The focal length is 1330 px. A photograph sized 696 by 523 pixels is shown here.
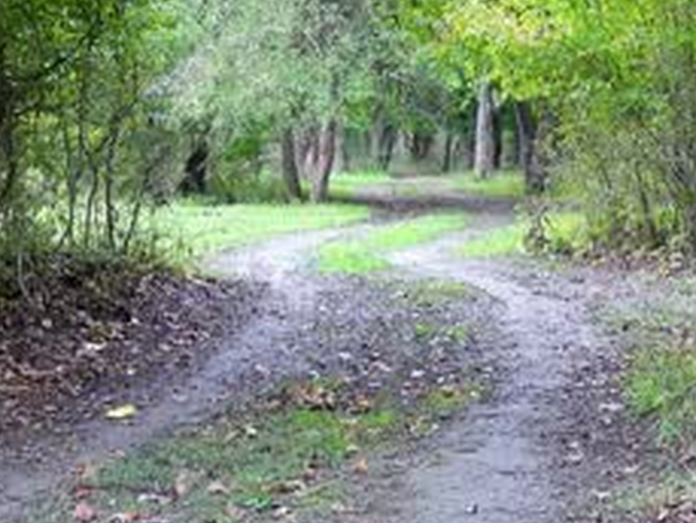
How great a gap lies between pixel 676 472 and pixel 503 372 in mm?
3436

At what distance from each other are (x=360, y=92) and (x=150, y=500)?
2318cm

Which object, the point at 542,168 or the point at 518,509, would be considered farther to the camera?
the point at 542,168

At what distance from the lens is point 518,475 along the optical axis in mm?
7447

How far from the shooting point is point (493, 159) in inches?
1968

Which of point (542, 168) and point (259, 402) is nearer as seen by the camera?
point (259, 402)

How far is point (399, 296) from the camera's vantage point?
15119 mm

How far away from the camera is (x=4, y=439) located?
9.15 meters

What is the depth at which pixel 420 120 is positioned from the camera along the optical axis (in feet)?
135

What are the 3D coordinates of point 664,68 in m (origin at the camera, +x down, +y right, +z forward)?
(-2.47, 4.05, 16.75)

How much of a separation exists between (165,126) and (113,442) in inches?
272

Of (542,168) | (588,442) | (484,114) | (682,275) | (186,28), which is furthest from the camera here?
(484,114)

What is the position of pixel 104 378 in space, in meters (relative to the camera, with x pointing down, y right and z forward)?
(0.96, -1.96, 11.01)

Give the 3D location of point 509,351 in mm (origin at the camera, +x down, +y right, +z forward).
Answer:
(774, 1395, 11345)

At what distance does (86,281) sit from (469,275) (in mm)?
5815

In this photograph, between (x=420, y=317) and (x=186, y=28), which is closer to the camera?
(x=420, y=317)

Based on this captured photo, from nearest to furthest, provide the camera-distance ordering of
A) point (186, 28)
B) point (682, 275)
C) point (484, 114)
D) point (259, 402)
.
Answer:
point (259, 402) < point (682, 275) < point (186, 28) < point (484, 114)

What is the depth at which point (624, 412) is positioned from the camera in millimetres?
8695

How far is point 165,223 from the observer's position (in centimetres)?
1702

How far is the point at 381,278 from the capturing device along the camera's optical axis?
17.1 meters

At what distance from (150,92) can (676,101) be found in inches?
270

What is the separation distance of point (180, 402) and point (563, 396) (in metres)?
2.87

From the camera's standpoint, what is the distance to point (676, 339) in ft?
35.9
